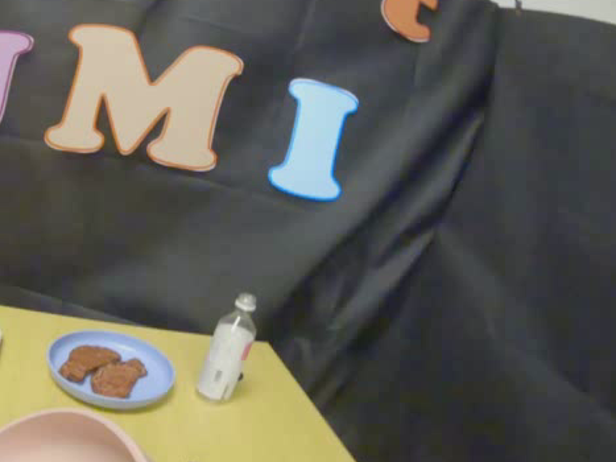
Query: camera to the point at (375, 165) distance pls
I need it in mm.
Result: About 1030 millimeters
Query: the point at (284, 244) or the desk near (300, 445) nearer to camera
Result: The desk near (300, 445)
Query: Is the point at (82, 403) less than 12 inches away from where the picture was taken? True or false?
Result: False
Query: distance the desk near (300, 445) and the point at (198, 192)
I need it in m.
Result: About 0.605 meters
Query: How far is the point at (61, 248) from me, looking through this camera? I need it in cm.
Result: About 79.6 centimeters
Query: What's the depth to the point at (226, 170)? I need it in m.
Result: About 0.911 meters
